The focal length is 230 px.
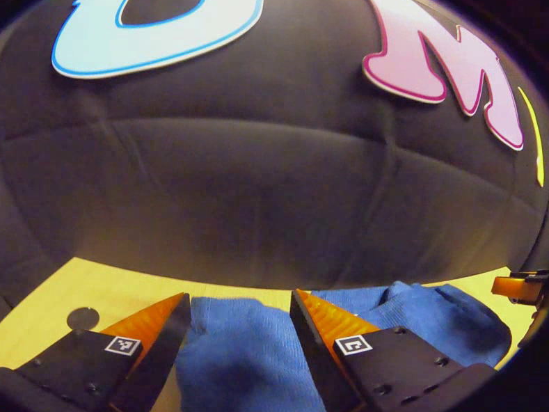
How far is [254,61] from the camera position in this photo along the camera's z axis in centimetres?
18.3

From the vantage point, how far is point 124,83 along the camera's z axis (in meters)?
0.175

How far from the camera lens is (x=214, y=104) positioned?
7.97 inches

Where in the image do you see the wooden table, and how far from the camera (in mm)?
(111, 289), 253 mm

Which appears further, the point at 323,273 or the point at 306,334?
the point at 323,273

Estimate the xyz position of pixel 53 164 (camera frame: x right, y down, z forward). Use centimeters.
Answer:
(-32.6, -8.1, 20.5)

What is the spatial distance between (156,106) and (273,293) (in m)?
0.329

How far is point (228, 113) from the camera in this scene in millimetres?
208

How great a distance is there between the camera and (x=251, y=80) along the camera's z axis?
193 millimetres

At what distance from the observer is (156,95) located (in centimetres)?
19.0

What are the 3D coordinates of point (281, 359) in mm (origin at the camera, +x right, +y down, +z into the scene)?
(16, 181, 182)

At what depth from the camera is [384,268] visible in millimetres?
314

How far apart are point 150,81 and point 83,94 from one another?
104mm

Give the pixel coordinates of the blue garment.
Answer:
[246, 365]

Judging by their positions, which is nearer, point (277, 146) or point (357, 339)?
point (357, 339)

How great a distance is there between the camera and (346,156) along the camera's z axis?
234 millimetres

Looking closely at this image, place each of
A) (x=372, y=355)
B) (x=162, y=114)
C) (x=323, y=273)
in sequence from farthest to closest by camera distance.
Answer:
(x=323, y=273) → (x=162, y=114) → (x=372, y=355)

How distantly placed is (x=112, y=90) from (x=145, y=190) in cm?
15.3

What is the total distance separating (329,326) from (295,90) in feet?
0.746
